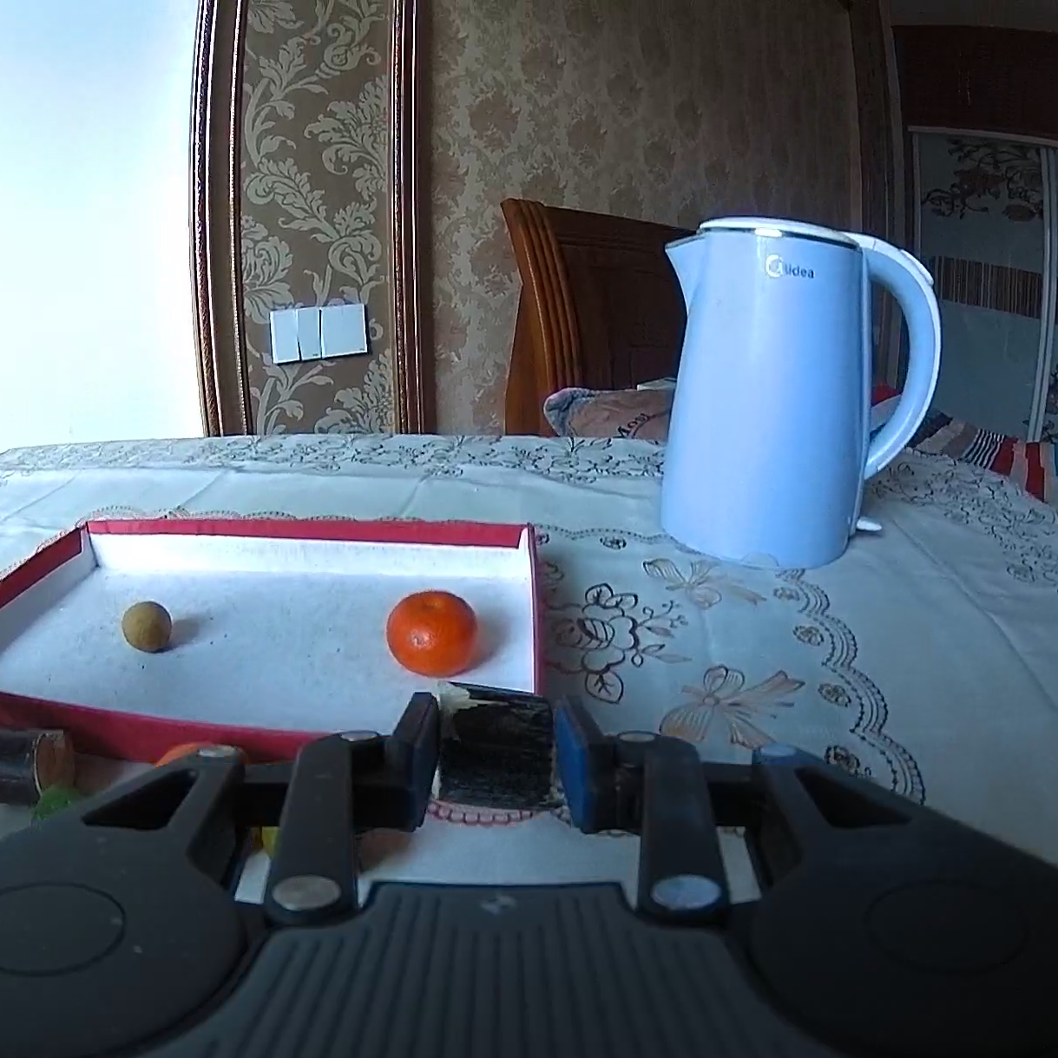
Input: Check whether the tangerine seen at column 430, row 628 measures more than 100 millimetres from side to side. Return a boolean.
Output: False
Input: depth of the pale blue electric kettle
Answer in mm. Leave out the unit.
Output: 399
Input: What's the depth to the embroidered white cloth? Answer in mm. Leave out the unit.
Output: 294
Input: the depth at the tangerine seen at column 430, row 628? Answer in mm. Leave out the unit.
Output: 293
